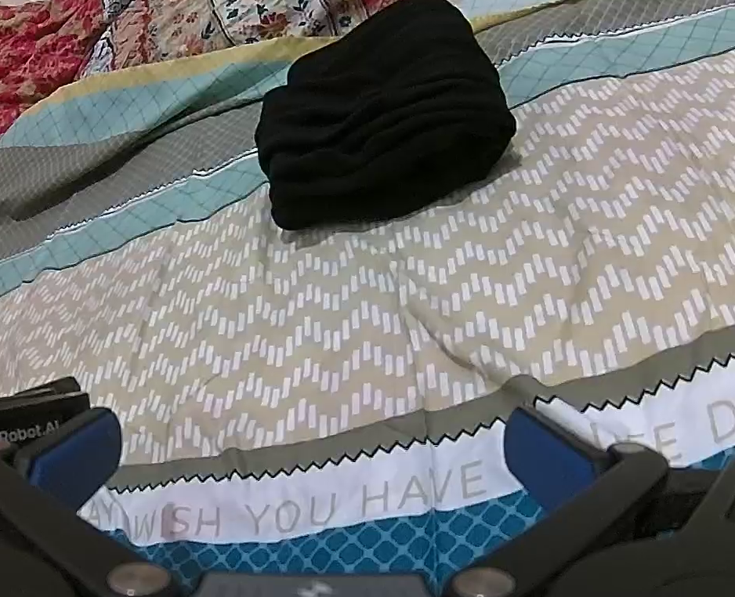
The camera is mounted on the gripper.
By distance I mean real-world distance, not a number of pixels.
Between the spot at pixel <682, 276> and the spot at pixel <244, 330>, how far is it?

11.2 inches

Of the spot at pixel <244, 330> and the spot at pixel <710, 370>, which is a longer way from the camera?

the spot at pixel <244, 330>

Depth estimate for the spot at pixel <510, 7>, please.

22.4 inches

The spot at pixel <62, 232> further away than the spot at pixel <682, 276>?

yep

